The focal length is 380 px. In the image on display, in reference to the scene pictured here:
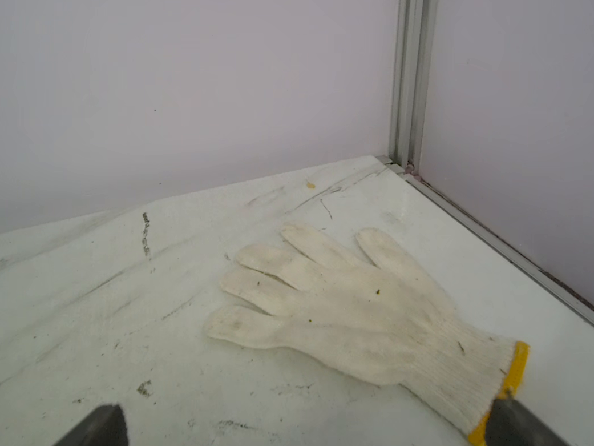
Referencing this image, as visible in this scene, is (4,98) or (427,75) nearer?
(4,98)

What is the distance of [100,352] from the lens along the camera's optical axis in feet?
0.842

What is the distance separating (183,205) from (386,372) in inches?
10.34

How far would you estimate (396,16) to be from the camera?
447 mm

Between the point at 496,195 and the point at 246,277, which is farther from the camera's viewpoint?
the point at 496,195

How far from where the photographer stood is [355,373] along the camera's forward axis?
0.225 m

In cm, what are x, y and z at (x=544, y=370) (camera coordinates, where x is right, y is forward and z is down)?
(14.7, 23.2, 8.2)

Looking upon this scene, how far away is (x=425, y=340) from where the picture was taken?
242 mm

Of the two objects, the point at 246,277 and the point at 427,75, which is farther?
the point at 427,75

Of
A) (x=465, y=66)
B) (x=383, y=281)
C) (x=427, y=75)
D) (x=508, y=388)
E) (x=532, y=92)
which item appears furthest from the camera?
(x=427, y=75)

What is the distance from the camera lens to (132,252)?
34.3cm

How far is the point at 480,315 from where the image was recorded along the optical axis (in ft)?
0.875

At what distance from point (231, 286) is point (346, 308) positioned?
0.285ft

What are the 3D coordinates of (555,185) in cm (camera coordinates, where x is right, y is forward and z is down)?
(22.9, 33.7, -3.2)

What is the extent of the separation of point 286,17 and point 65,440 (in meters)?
0.409

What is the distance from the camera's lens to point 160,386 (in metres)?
0.235

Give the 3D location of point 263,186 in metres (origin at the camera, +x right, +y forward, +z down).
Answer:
(-0.037, 0.428, -0.039)

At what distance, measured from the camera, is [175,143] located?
0.422 m

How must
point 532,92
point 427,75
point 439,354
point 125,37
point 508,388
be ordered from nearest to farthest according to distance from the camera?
1. point 508,388
2. point 439,354
3. point 532,92
4. point 125,37
5. point 427,75

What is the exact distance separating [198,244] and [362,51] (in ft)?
0.946

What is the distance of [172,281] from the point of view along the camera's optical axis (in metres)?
0.310

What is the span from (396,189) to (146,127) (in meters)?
0.273

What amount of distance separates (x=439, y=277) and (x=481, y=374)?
8.7 centimetres
